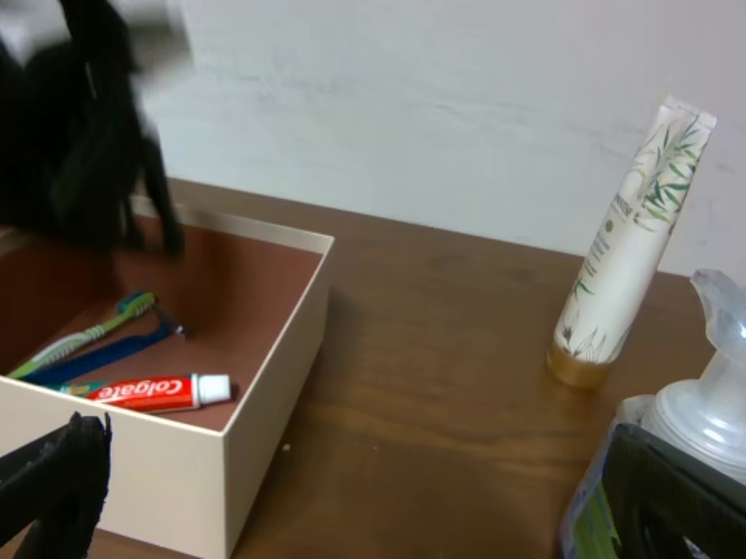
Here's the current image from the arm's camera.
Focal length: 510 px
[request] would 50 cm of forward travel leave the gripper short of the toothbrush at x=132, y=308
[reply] No.
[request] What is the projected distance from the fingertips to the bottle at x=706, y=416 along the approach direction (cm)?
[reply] 7.4 cm ahead.
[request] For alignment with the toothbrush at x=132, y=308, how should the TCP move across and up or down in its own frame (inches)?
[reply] The gripper should go 6.8 in to the left and 4.4 in down.
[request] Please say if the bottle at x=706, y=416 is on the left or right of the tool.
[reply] Going by the photo, right.
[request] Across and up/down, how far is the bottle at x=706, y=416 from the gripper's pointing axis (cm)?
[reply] To center the bottle at x=706, y=416 on the tool axis, the gripper moves 12.9 cm to the right and 5.1 cm down.
